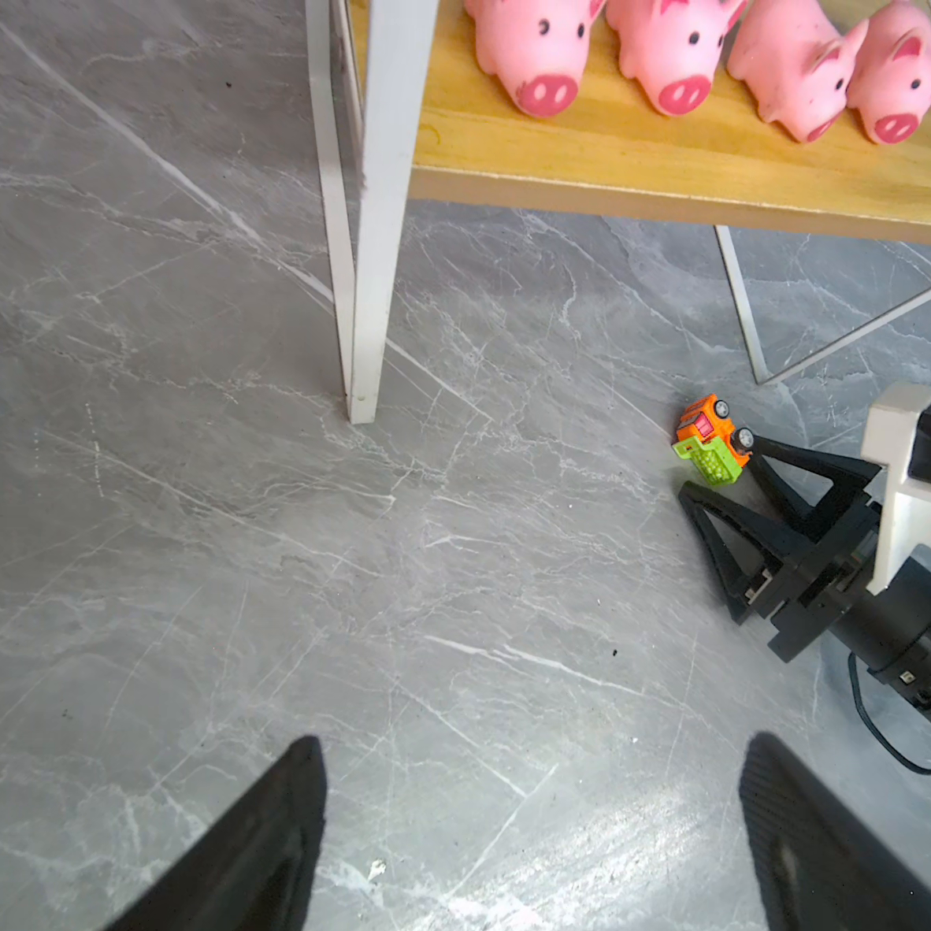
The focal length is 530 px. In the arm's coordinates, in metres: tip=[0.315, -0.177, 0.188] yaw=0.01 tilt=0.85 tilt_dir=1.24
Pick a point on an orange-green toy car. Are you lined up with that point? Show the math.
Orange-green toy car: pixel (712, 444)
Going straight down, the gripper lands at: (400, 696)
Error right in the image: about 0.171 m
Error up in the image: about 0.129 m
Image right, in the arm's axes = (cos(yaw), sin(yaw)) = (cos(0.01), sin(0.01)) = (1.000, 0.010)
Image up, in the arm's axes = (-sin(yaw), cos(yaw)) = (-0.010, 1.000)
Move = error right * image right + error up * image up = 0.171 * (1.000, 0.010) + 0.129 * (-0.010, 1.000) = (0.170, 0.131) m
New position = tip + move = (0.315, -0.177) + (0.170, 0.131) = (0.485, -0.046) m
Length of the move = sqrt(0.170^2 + 0.131^2) = 0.215 m
Lined up (within 0.02 m)? 0.215 >= 0.02, so no
